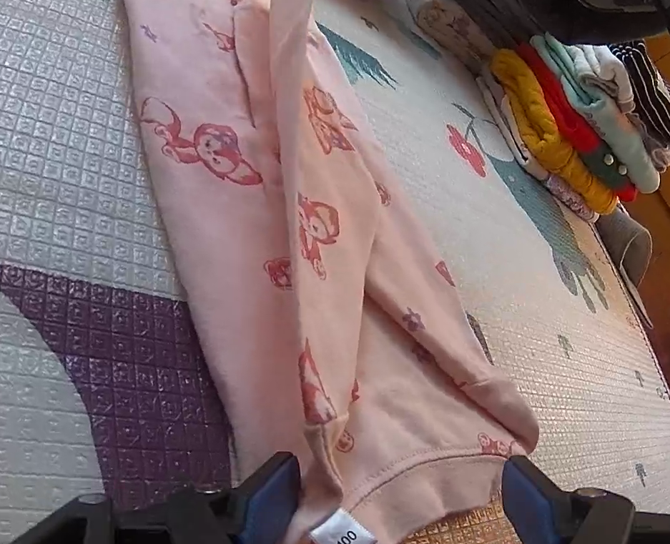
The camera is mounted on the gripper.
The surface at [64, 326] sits 14.1 centimeters from the camera.
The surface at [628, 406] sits 43.8 centimeters from the camera.
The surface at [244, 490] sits 10.9 centimeters from the camera.
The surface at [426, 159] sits 39.7 centimeters from the camera.
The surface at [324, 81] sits 33.2 centimeters from the camera.
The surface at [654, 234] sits 125.0 centimeters from the camera.
